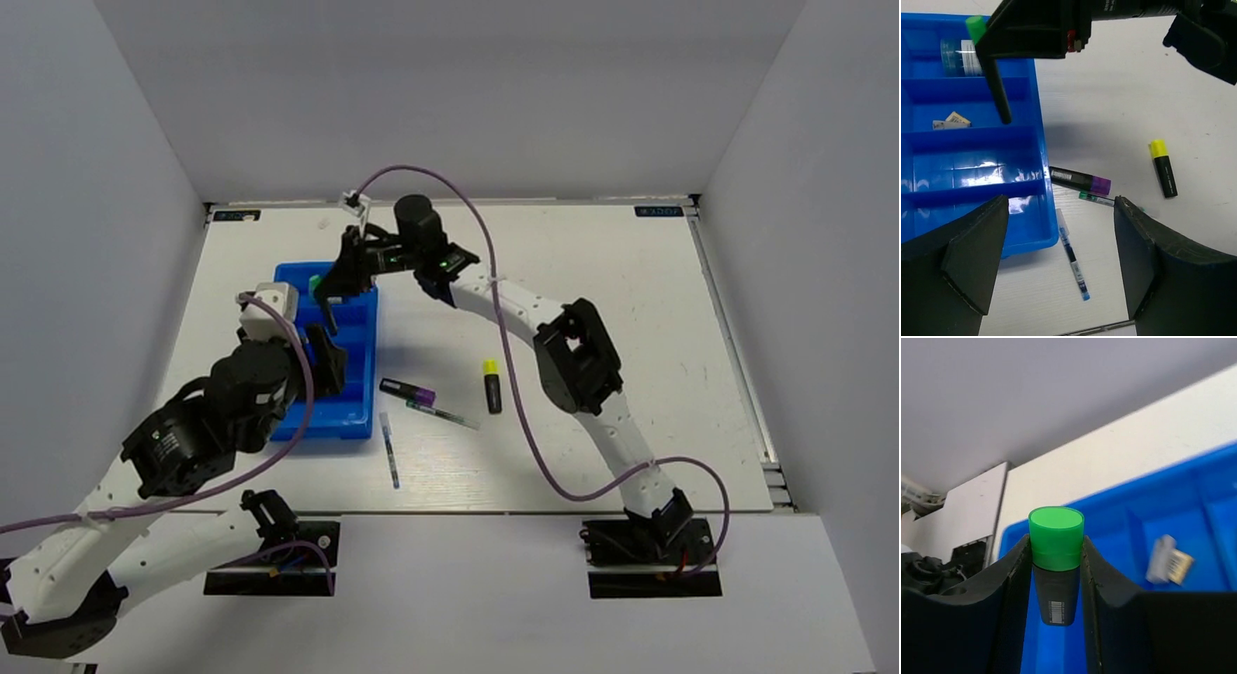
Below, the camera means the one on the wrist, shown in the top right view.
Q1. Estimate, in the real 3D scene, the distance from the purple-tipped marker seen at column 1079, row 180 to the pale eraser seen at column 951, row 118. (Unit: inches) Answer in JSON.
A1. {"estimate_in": 8.7}

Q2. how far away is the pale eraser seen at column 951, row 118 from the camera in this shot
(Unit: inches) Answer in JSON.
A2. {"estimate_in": 16.7}

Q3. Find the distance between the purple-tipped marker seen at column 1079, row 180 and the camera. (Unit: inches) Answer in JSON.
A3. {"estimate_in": 17.5}

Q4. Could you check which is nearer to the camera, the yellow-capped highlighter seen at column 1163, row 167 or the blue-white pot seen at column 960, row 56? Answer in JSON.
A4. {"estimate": "blue-white pot"}

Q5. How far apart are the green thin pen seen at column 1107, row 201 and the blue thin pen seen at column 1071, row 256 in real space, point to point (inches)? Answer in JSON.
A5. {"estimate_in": 4.1}

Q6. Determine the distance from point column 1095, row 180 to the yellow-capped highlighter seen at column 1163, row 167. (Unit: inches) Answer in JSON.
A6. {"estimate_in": 5.1}

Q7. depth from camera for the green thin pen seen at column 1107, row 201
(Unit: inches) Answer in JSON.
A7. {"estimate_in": 17.7}

